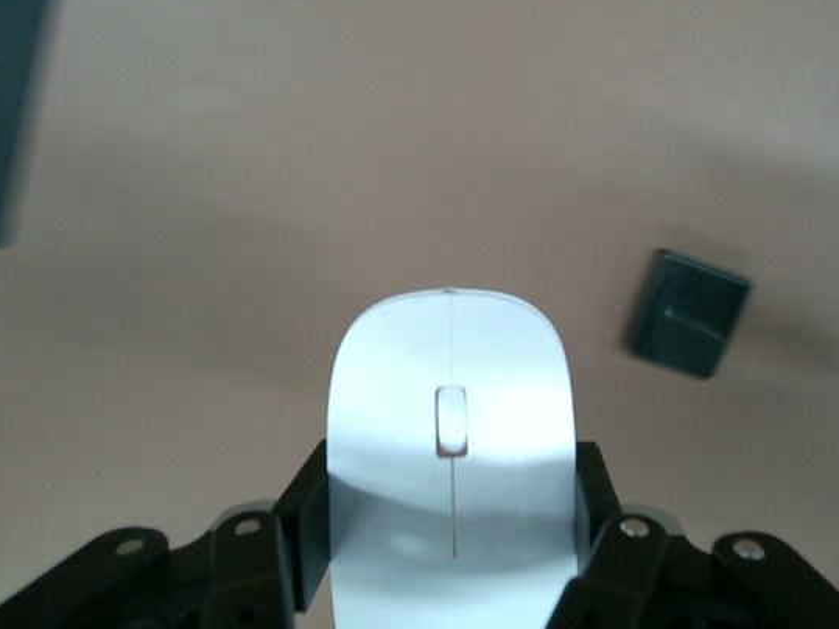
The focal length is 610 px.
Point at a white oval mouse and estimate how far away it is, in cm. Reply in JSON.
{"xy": [453, 438], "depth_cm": 14.3}
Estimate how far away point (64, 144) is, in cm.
42.5
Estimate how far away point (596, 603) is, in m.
0.087
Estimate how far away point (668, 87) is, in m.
0.432
